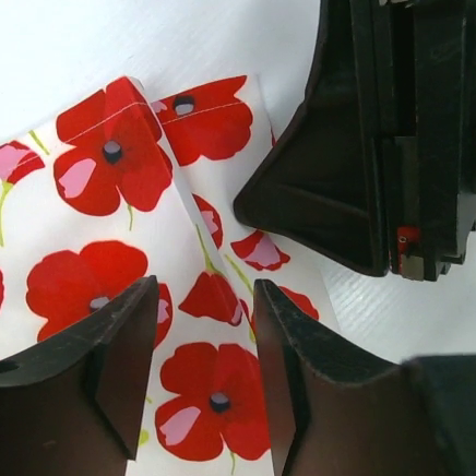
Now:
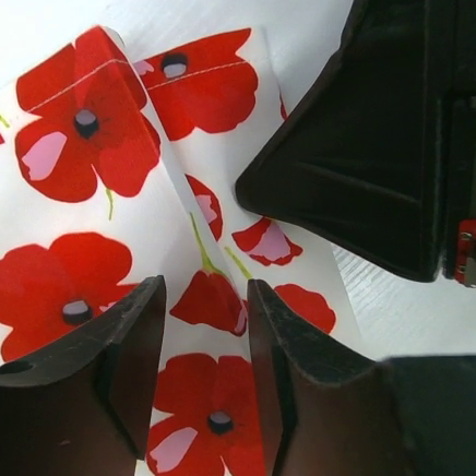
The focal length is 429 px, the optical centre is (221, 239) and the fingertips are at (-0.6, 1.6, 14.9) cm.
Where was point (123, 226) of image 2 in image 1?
[141, 235]
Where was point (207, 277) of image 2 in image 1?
[209, 277]
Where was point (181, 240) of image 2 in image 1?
[188, 247]
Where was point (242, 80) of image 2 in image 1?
[240, 116]
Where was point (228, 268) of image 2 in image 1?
[226, 270]
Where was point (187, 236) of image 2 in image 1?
[193, 244]
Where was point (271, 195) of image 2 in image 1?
[262, 211]
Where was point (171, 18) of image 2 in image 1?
[182, 66]
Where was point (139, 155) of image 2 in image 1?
[155, 178]
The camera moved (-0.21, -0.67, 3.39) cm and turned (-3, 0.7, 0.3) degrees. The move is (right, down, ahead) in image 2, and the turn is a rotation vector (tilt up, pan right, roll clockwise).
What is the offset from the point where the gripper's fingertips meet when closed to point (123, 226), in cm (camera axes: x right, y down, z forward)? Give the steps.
Same point in image 1: (141, 235)
Lens distortion: small
With the camera's turn undone = (141, 235) rotated by (3, -0.7, -0.3) degrees = (135, 213)
Parallax in y = 213 - 226 = -13 px
Pixels from centre = 213 - 239 = -26 px
Depth = (focal length * move down - pixels from centre * move ahead) / parallax = (429 * (-0.67) - (-26) * 3.39) / (-13) = (-287.43 - (-88.14)) / (-13) = -199.29 / (-13) = 15.3 cm
Right of the camera = (x - centre x) * depth / focal length = (123 - 221) * 15.3 / 429 = -3.5 cm
Down from the camera = (y - centre y) * depth / focal length = (226 - 239) * 15.3 / 429 = -0.5 cm
From the fingertips = (right, down, depth) - fingertips = (-3.5, -0.5, 15.3) - (-0.6, 1.6, 14.9) = (-2.9, -2.1, 0.4) cm
Between the fingers? no
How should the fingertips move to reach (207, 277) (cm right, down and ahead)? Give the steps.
Same point in image 1: (209, 277)
Lens distortion: small
With the camera's turn undone = (209, 277) rotated by (3, -0.7, -0.3) degrees = (204, 255)
Parallax in y = 255 - 277 = -22 px
Pixels from centre = 255 - 239 = 16 px
Depth = (focal length * move down - pixels from centre * move ahead) / parallax = (429 * (-0.67) - 16 * 3.39) / (-22) = (-287.43 - 54.24) / (-22) = -341.67 / (-22) = 15.5 cm
Right of the camera = (x - centre x) * depth / focal length = (207 - 221) * 15.5 / 429 = -0.5 cm
Down from the camera = (y - centre y) * depth / focal length = (277 - 239) * 15.5 / 429 = 1.4 cm
From the fingertips = (right, down, depth) - fingertips = (-0.5, 1.4, 15.5) - (-0.6, 1.6, 14.9) = (0.1, -0.2, 0.6) cm
Between the fingers? maybe
